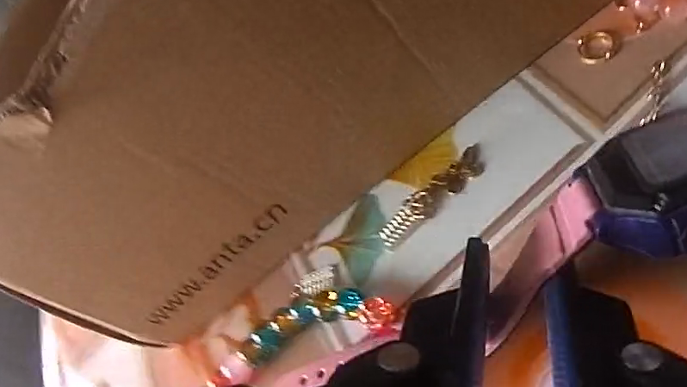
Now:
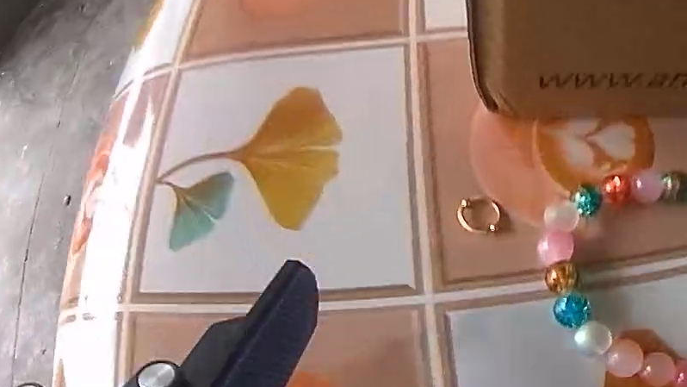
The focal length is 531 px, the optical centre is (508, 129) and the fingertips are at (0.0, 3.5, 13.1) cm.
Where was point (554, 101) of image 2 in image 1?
[186, 318]
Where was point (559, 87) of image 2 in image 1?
[174, 310]
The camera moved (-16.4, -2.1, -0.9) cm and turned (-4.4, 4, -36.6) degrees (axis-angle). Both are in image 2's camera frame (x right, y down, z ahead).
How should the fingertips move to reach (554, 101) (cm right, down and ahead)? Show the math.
In image 1: (186, 318)
Lens distortion: too large to triangulate
Depth by eye: about 16.3 cm
Right of the camera = (x - centre x) * depth / focal length = (554 - 508) * 16.3 / 531 = 1.4 cm
Down from the camera = (y - centre y) * depth / focal length = (101 - 129) * 16.3 / 531 = -0.9 cm
Offset = (right, down, depth) - fingertips = (1.4, -0.9, 16.3) - (0.0, 3.5, 13.1) = (1.4, -4.4, 3.2) cm
Between the fingers? no
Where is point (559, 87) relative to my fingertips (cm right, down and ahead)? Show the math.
In image 1: (174, 310)
Lens distortion: too large to triangulate
Depth by eye: about 15.7 cm
Right of the camera = (x - centre x) * depth / focal length = (559 - 508) * 15.7 / 531 = 1.5 cm
Down from the camera = (y - centre y) * depth / focal length = (87 - 129) * 15.7 / 531 = -1.2 cm
Offset = (right, down, depth) - fingertips = (1.5, -1.2, 15.7) - (0.0, 3.5, 13.1) = (1.5, -4.7, 2.6) cm
Between the fingers? no
